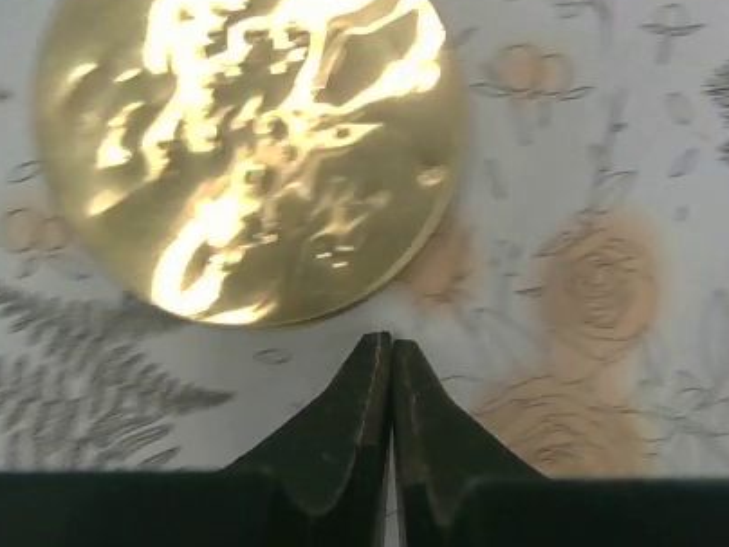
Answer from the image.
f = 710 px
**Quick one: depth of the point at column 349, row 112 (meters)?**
0.141

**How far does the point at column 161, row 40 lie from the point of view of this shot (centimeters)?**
13.7

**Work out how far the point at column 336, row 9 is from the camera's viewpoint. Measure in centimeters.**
13.9

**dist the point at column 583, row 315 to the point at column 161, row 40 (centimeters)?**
10.4

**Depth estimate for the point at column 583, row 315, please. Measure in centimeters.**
15.5

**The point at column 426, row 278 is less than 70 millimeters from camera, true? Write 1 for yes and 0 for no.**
0

